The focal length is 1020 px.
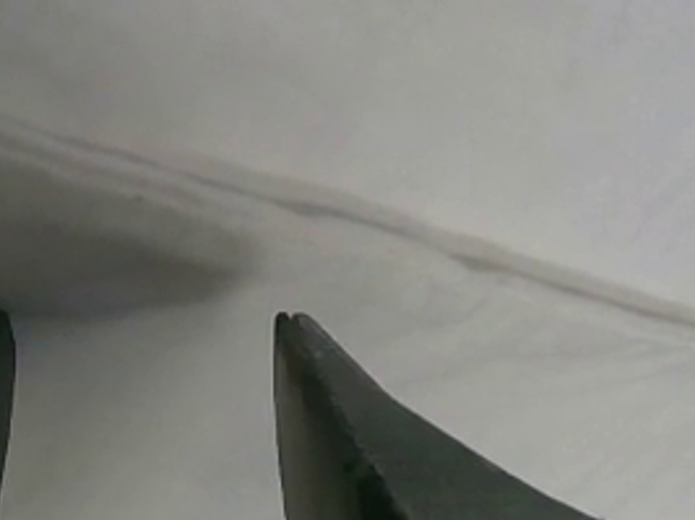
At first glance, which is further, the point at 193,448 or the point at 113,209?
the point at 193,448

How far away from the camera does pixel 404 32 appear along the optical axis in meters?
0.16

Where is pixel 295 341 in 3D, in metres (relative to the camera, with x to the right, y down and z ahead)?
(-0.007, 0.010, 0.129)

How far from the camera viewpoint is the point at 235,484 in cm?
19.4

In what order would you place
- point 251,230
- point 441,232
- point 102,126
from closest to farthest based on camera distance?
point 102,126 → point 251,230 → point 441,232

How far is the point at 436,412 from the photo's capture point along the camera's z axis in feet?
0.71

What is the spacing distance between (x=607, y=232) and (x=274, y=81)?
9.3 centimetres

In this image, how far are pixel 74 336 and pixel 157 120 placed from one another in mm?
37

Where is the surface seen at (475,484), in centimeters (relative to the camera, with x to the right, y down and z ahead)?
(1.0, 1.9, 8.9)

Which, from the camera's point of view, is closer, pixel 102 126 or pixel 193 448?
pixel 102 126

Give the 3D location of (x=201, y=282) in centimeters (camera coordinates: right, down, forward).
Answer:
(-2.4, 0.4, 16.5)

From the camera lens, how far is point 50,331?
0.15m

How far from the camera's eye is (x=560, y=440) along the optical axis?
0.813 feet

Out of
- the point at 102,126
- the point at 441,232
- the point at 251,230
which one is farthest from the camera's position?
the point at 441,232

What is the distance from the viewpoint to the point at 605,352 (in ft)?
0.78

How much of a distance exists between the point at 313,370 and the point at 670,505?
0.20 m

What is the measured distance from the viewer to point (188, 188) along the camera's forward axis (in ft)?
0.51

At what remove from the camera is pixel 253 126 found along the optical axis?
0.15 m

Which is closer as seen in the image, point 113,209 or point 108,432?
point 113,209

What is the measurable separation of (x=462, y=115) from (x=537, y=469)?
0.10m

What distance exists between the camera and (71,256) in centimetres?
14.8

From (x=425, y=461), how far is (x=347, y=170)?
8.2cm

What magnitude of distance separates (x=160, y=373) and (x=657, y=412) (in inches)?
5.65
